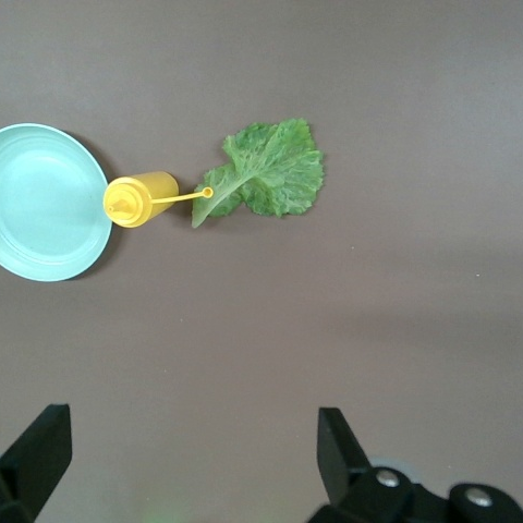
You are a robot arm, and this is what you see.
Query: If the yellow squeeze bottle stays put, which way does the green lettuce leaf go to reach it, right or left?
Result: Left
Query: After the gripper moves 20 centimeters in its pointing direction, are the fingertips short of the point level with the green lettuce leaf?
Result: Yep
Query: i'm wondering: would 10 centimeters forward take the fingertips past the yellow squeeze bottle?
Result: Nope
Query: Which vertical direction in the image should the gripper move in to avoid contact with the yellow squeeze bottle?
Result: Down
